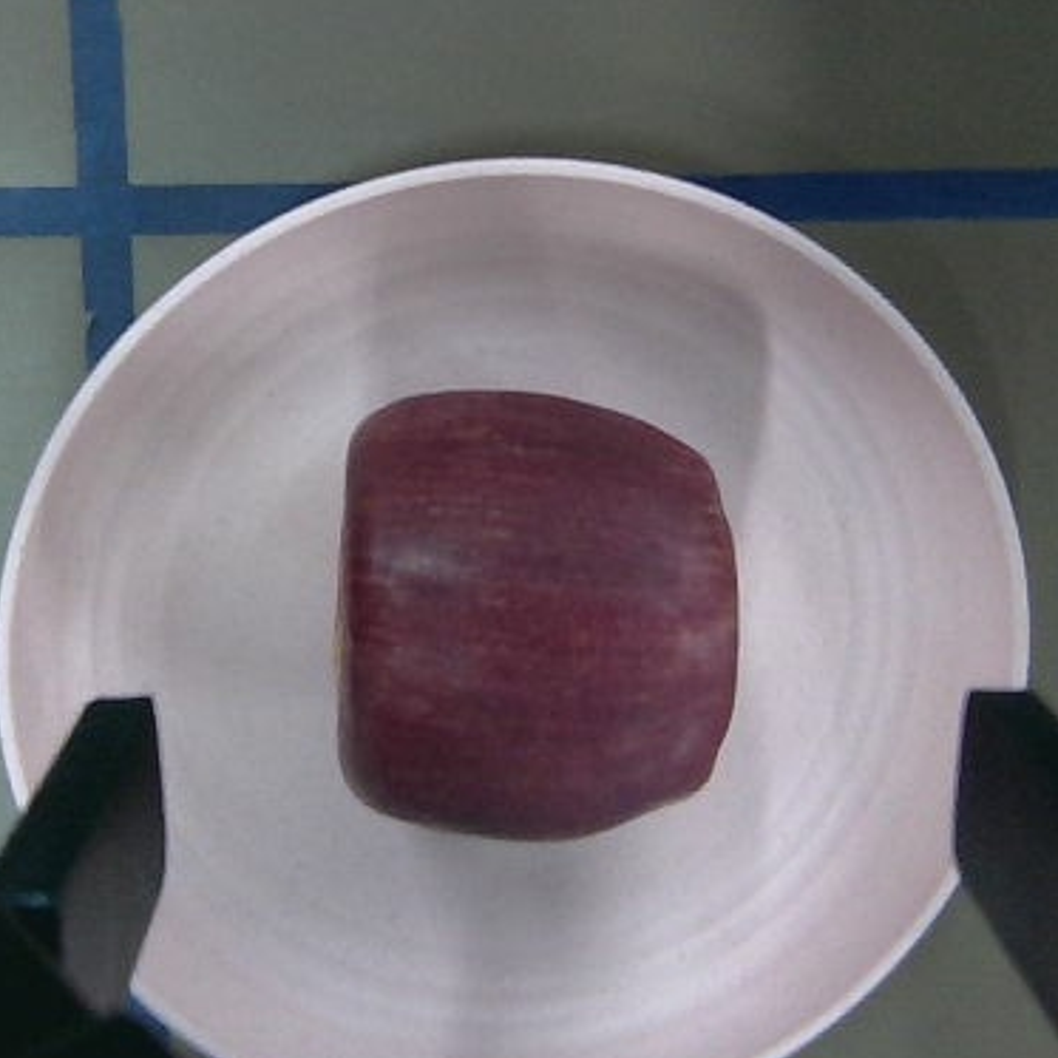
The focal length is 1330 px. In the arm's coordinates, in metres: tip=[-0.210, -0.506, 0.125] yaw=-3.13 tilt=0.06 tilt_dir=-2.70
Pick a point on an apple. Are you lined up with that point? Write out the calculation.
Apple: at (537, 602)
Where the gripper would land: (529, 633)
Gap right in the image: about 0.001 m
Gap up in the image: about 0.004 m
Image right, in the arm's axes = (cos(yaw), sin(yaw)) = (cos(-3.13), sin(-3.13)) = (-1.000, -0.012)
Image up, in the arm's axes = (-sin(yaw), cos(yaw)) = (0.012, -1.000)
Move = gap right * image right + gap up * image up = 0.001 * (-1.000, -0.012) + 0.004 * (0.012, -1.000) = (-0.001, -0.004) m
Target = tip + move = (-0.210, -0.506) + (-0.001, -0.004) = (-0.211, -0.510) m
Length of the move = sqrt((-0.001)^2 + (-0.004)^2) = 0.004 m
Lined up (within 0.02 m)? 0.004 < 0.02, so yes
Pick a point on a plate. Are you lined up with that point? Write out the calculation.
Plate: at (214, 475)
Where the gripper would land: (529, 633)
Gap right in the image: about -0.056 m
Gap up in the image: about 0.010 m
Image right, in the arm's axes = (cos(yaw), sin(yaw)) = (cos(-3.13), sin(-3.13)) = (-1.000, -0.012)
Image up, in the arm's axes = (-sin(yaw), cos(yaw)) = (0.012, -1.000)
Move = gap right * image right + gap up * image up = -0.056 * (-1.000, -0.012) + 0.010 * (0.012, -1.000) = (0.056, -0.009) m
Target = tip + move = (-0.210, -0.506) + (0.056, -0.009) = (-0.154, -0.515) m
Length of the move = sqrt(0.056^2 + (-0.009)^2) = 0.057 m
Lined up (within 0.02 m)? 0.057 >= 0.02, so no
